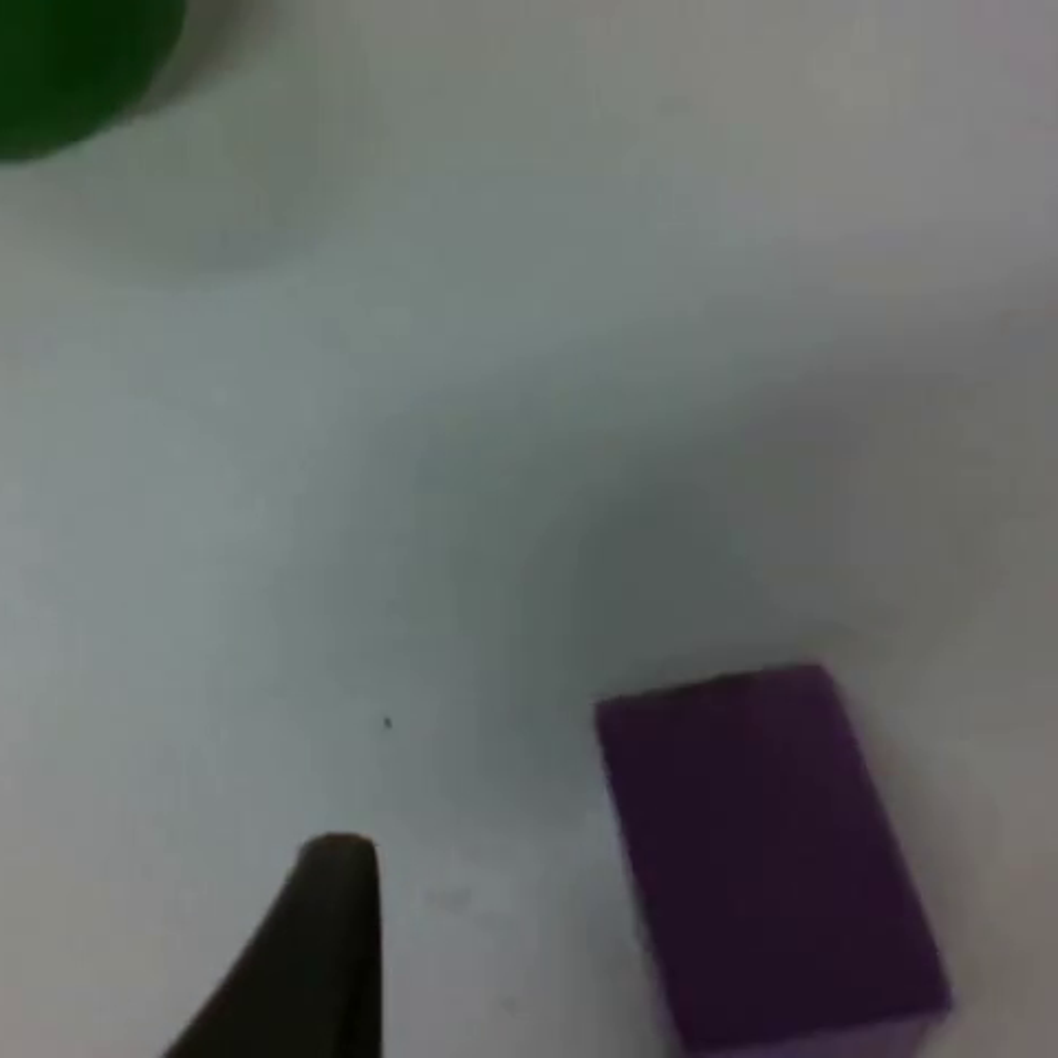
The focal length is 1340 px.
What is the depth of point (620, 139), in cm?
15.1
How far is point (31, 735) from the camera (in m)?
0.166
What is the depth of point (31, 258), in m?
0.153
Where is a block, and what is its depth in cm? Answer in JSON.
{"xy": [774, 887], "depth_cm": 14.6}
